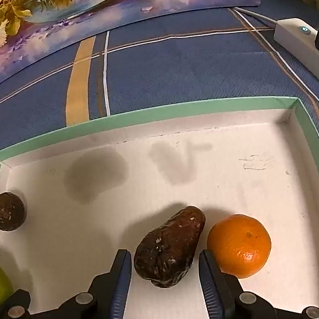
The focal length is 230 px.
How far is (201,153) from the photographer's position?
17.5cm

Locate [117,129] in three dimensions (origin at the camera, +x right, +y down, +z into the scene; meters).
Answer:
(-0.034, -0.025, 0.184)

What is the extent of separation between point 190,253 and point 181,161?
7.5 cm

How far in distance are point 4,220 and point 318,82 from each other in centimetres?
34.0

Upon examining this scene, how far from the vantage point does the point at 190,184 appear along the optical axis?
0.17 m

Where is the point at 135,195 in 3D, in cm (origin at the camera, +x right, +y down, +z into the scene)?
(-1.8, 2.7, 16.8)

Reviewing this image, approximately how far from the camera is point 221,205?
6.01 inches

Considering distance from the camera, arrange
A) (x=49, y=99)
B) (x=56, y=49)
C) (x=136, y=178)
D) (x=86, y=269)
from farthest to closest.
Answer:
(x=56, y=49) → (x=49, y=99) → (x=136, y=178) → (x=86, y=269)

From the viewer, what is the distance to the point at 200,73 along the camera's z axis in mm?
216

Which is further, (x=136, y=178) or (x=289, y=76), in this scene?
(x=289, y=76)

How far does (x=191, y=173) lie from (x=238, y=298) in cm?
10.8

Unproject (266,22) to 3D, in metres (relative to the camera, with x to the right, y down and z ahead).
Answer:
(0.150, -0.208, 0.262)

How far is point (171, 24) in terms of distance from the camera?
0.28m

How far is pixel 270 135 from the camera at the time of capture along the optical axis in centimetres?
17.2

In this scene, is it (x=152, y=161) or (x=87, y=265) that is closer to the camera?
(x=87, y=265)

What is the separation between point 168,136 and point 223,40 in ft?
0.52

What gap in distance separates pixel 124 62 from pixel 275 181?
0.665 ft

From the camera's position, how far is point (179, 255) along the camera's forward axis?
0.378 feet

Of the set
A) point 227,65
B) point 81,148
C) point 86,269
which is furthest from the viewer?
point 227,65

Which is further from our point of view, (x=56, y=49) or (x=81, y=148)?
(x=56, y=49)

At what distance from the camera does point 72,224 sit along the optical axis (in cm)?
16.6

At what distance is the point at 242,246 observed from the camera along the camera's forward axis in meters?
0.11

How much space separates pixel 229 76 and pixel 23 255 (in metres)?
0.26
